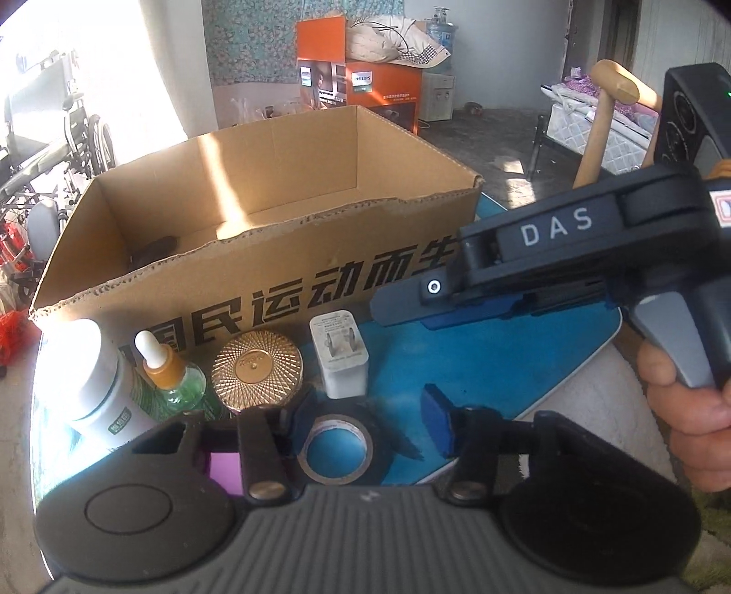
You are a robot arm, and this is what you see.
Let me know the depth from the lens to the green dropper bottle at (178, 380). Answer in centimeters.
16.4 centimeters.
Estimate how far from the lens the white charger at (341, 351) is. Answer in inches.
8.0 inches.
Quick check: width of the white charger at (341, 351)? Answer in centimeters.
3.0 centimeters.
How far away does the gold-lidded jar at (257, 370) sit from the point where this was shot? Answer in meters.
0.197 meters.
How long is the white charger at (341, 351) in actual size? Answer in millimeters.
57 millimeters.
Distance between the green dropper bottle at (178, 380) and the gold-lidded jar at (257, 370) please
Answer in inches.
2.0 inches.
